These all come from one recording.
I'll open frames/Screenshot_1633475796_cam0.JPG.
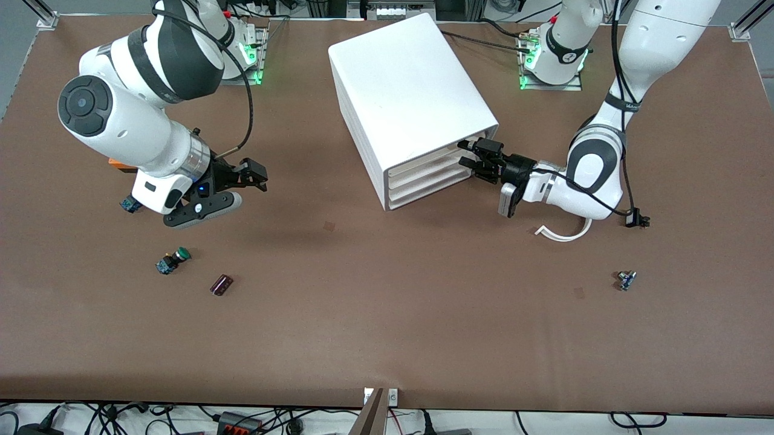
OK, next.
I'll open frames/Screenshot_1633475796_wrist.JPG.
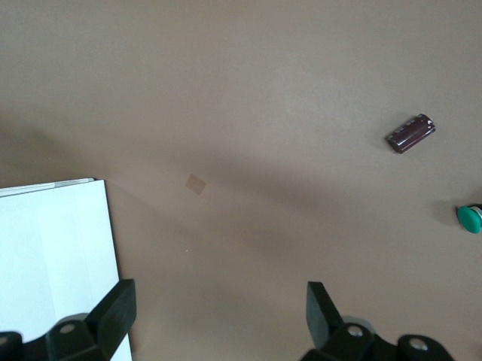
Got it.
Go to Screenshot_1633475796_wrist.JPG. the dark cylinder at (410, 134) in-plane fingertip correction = Right: 23.4 cm, then up: 9.6 cm.
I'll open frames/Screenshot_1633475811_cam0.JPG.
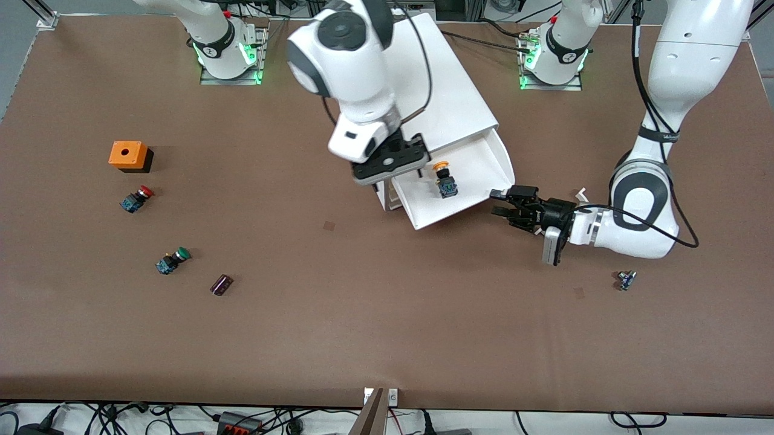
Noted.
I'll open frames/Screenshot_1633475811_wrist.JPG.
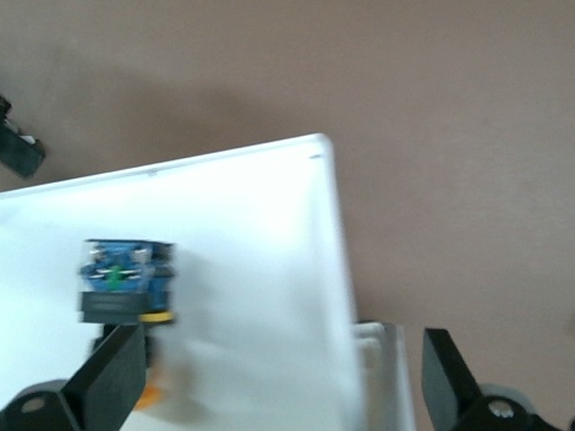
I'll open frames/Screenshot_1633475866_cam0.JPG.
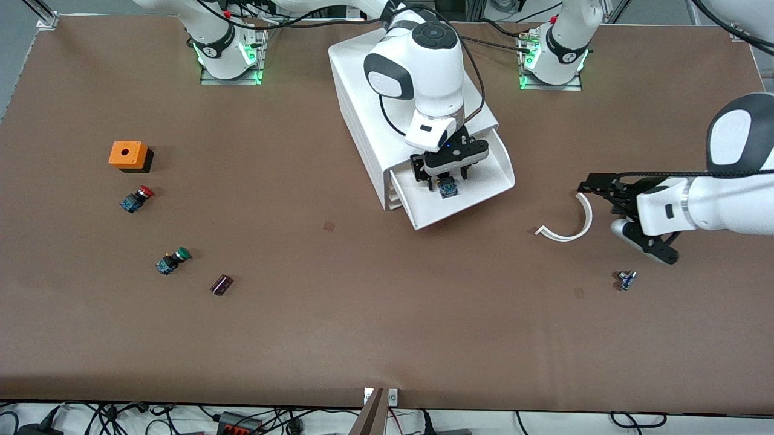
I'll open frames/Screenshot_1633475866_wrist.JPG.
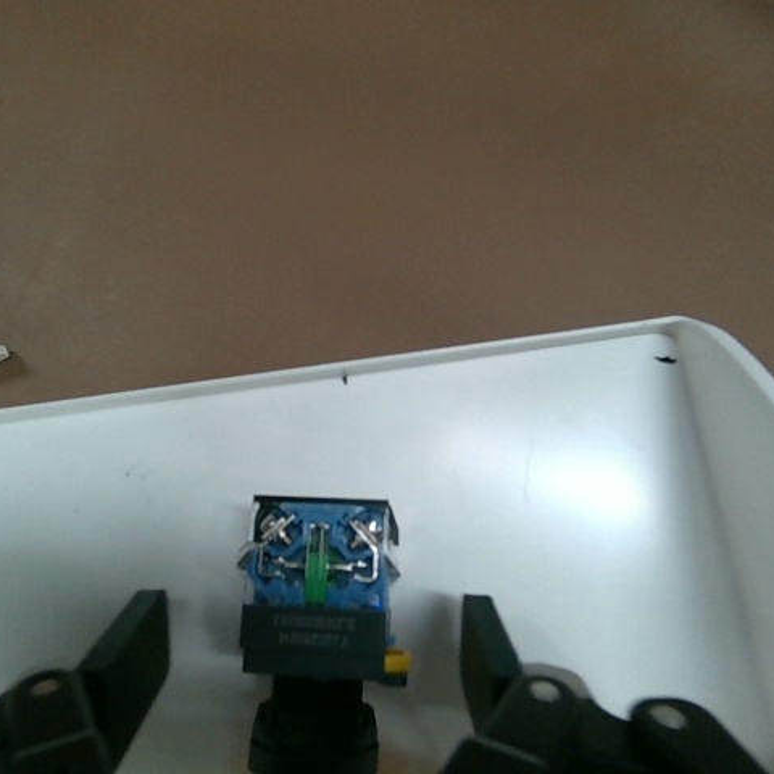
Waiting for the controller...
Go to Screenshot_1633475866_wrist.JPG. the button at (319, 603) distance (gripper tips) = 1.7 cm.
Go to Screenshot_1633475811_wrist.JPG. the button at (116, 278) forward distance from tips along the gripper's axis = 6.7 cm.
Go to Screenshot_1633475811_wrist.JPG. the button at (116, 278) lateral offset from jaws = Left: 8.7 cm.
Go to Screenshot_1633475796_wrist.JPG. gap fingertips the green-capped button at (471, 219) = 38.3 cm.
